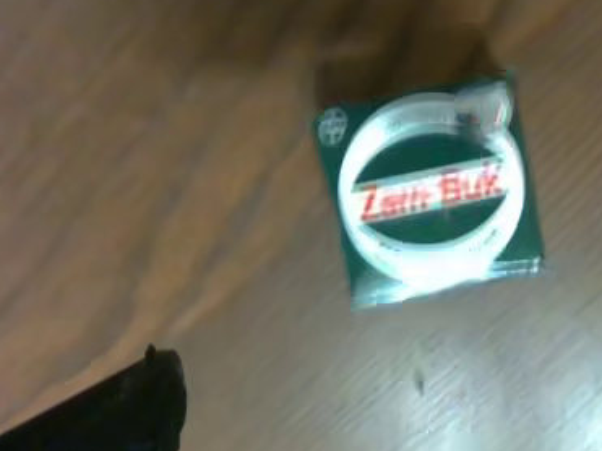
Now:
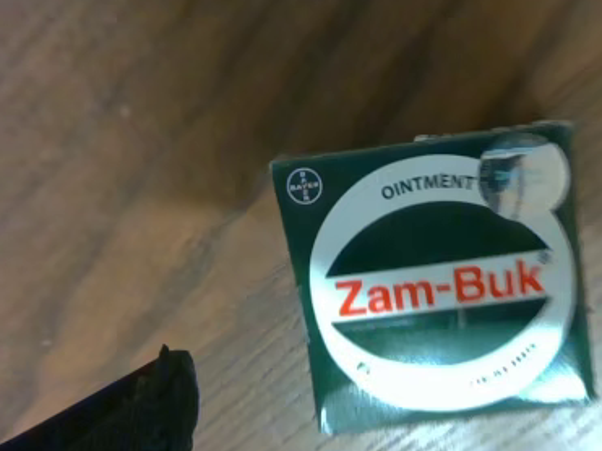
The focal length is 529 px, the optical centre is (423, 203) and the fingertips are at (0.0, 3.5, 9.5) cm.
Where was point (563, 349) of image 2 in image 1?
[518, 232]
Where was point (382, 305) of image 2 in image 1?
[390, 209]
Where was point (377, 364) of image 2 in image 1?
[390, 249]
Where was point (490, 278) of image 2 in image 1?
[464, 185]
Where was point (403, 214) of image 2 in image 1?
[403, 141]
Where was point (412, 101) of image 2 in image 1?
[405, 66]
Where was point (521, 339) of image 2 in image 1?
[487, 224]
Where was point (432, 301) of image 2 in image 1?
[426, 200]
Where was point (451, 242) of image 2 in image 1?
[437, 158]
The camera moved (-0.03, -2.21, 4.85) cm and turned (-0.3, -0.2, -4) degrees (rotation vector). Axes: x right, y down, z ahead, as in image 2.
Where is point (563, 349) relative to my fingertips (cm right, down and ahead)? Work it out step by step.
In image 1: (518, 232)
Lens distortion: small
Corrected for the turn = (518, 232) rotated by (0.3, 0.2, 4) degrees = (518, 236)
Disparity in y = 236 - 349 = -113 px
Pixels from centre = 236 - 203 = 33 px
Depth = (focal length * move down - pixels from centre * move ahead) / disparity = (529 * (-2.21) - 33 * 4.85) / (-113) = (-1169.09 - 160.05) / (-113) = -1329.14 / (-113) = 11.8 cm
Right of the camera = (x - centre x) * depth / focal length = (563 - 423) * 11.8 / 529 = 3.1 cm
Down from the camera = (y - centre y) * depth / focal length = (349 - 203) * 11.8 / 529 = 3.3 cm
Offset = (right, down, depth) - fingertips = (3.1, 3.3, 11.8) - (0.0, 3.5, 9.5) = (3.1, -0.2, 2.3) cm
Would closing now pinch that exact spot? no
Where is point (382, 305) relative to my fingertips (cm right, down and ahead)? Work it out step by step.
In image 1: (390, 209)
Lens distortion: small
Corrected for the turn = (390, 209) rotated by (0.3, 0.2, 4) degrees = (392, 204)
Disparity in y = 204 - 305 = -101 px
Pixels from centre = 204 - 203 = 1 px
Depth = (focal length * move down - pixels from centre * move ahead) / disparity = (529 * (-2.21) - 1 * 4.85) / (-101) = (-1169.09 - 4.85) / (-101) = -1173.94 / (-101) = 11.6 cm
Right of the camera = (x - centre x) * depth / focal length = (382 - 423) * 11.6 / 529 = -0.9 cm
Down from the camera = (y - centre y) * depth / focal length = (305 - 203) * 11.6 / 529 = 2.2 cm
Offset = (right, down, depth) - fingertips = (-0.9, 2.2, 11.6) - (0.0, 3.5, 9.5) = (-0.9, -1.3, 2.1) cm
Would closing now pinch that exact spot? no
